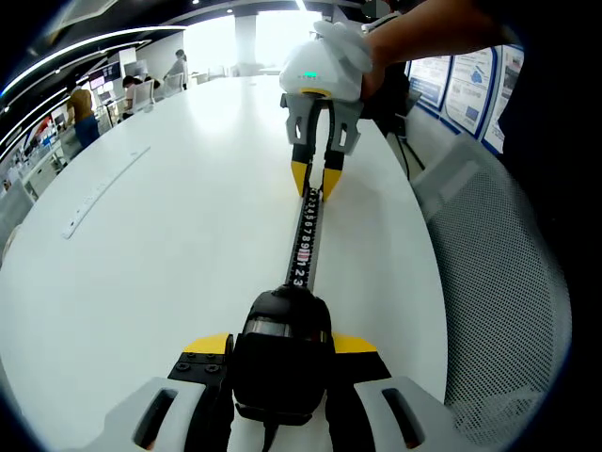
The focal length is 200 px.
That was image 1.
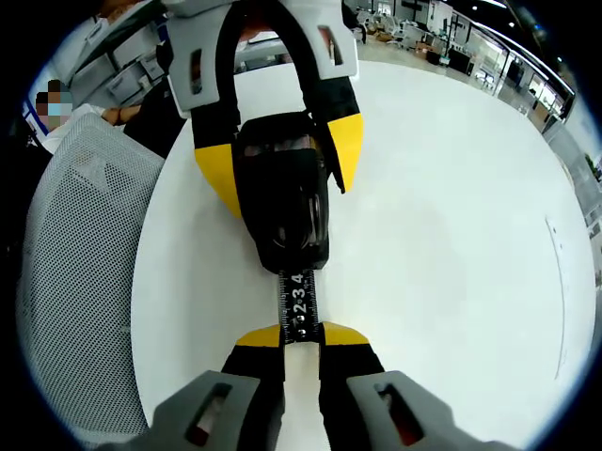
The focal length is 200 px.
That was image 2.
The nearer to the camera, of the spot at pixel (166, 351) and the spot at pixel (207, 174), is the spot at pixel (207, 174).
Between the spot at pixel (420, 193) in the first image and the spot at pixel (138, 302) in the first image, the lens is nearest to the spot at pixel (138, 302) in the first image.
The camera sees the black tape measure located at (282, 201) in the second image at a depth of 8.7 cm.
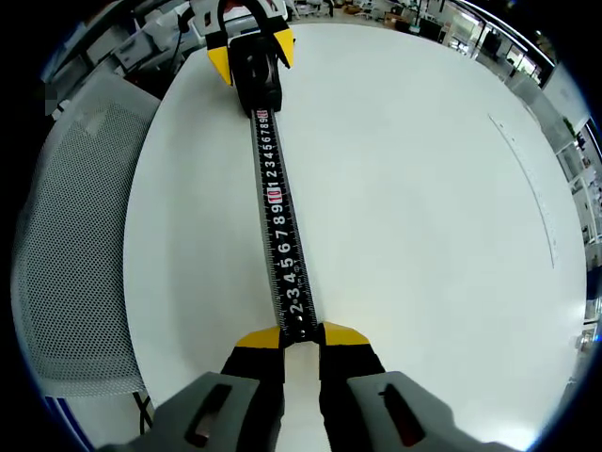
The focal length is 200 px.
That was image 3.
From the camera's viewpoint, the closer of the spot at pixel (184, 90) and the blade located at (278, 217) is the blade located at (278, 217).
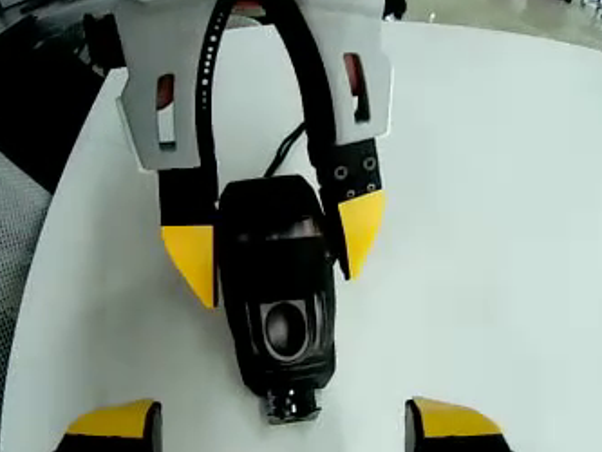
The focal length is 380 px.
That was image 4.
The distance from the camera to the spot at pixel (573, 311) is 20.3 cm.
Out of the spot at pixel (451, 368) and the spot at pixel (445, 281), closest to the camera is the spot at pixel (451, 368).
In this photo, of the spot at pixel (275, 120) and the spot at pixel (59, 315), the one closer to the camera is the spot at pixel (59, 315).
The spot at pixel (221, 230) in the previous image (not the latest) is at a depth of 15.0 cm.
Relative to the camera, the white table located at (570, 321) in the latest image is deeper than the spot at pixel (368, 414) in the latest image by 2.6 cm.
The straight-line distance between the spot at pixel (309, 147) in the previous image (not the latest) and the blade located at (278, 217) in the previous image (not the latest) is 7.7 cm.
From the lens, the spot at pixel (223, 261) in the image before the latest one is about 14.2 cm away.
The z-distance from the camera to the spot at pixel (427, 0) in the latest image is 266.7 cm.
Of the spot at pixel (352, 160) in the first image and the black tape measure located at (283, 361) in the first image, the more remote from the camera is the spot at pixel (352, 160) in the first image.
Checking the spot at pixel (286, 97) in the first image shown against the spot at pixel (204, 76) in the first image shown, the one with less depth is the spot at pixel (286, 97) in the first image shown.
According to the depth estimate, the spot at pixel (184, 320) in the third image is 13.0 cm from the camera.
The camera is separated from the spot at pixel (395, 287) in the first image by 18.4 cm.
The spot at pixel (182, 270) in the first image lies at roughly 18.2 cm from the camera.
